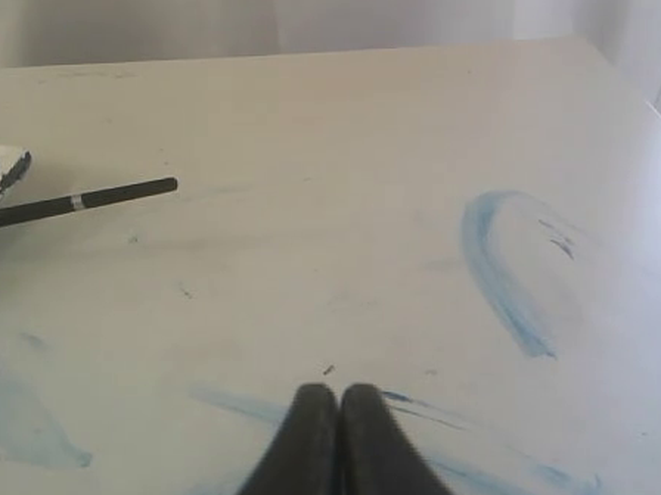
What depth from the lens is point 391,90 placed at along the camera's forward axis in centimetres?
64.0

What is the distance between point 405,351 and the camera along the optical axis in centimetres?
36.6

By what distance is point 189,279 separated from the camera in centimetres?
42.2

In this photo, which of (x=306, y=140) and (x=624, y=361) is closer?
(x=624, y=361)

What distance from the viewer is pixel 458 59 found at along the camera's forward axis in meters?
0.695

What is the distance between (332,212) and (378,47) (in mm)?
386

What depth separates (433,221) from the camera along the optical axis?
1.515ft

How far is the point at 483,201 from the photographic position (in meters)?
0.482

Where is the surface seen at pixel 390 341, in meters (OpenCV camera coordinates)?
(0.031, 0.048, 0.372)

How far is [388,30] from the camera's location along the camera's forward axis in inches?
31.11

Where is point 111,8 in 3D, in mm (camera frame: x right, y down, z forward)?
(-231, -253, 770)

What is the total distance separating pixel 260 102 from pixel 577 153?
0.266m

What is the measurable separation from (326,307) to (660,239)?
8.16 inches

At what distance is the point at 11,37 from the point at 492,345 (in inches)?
25.95

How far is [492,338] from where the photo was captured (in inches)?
14.64

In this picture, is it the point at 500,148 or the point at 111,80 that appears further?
the point at 111,80

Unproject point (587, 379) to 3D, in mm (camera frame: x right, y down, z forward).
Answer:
(122, 62, 346)

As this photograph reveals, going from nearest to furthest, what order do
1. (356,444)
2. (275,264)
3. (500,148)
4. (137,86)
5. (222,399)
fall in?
(356,444)
(222,399)
(275,264)
(500,148)
(137,86)

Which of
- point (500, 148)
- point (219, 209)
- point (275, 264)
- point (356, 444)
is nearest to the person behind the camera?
point (356, 444)

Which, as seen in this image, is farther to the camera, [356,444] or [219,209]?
[219,209]

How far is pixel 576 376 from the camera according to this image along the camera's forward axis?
1.143 ft

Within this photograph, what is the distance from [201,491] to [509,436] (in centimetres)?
13.4

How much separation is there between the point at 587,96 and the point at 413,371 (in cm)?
36.5
